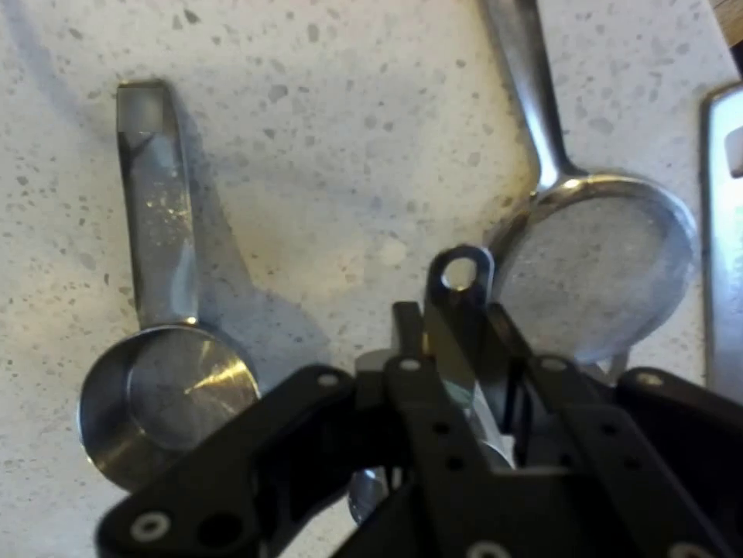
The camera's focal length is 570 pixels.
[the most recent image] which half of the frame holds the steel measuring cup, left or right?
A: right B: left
B

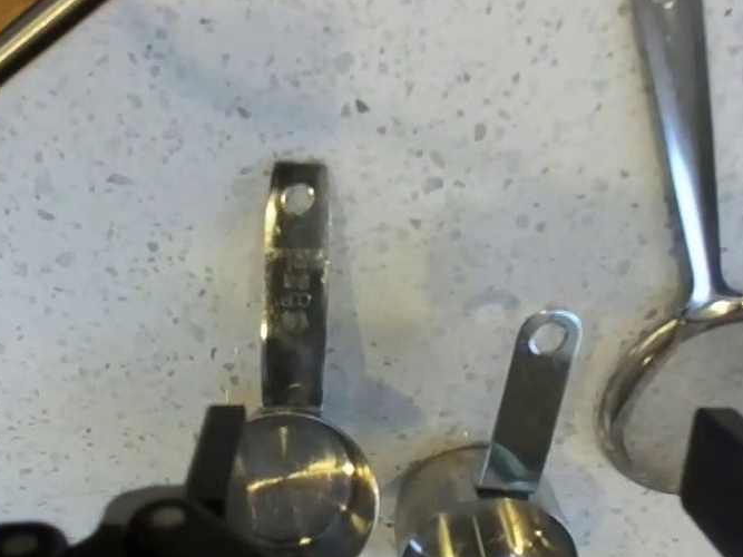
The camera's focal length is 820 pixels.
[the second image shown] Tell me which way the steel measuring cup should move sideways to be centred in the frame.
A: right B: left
B

